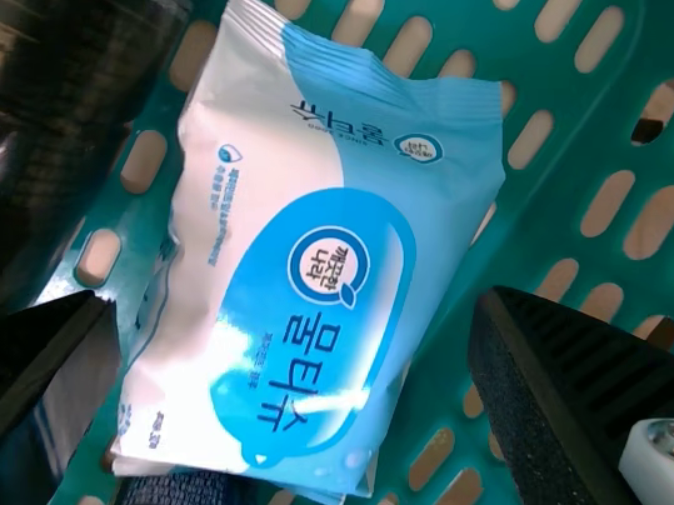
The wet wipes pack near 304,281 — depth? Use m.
0.120 metres

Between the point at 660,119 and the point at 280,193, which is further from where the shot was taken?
the point at 660,119

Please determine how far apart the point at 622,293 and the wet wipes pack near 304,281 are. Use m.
0.087 metres

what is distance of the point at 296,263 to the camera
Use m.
0.119 metres

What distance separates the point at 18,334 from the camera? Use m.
0.093 metres

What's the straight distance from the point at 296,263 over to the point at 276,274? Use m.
0.006 metres

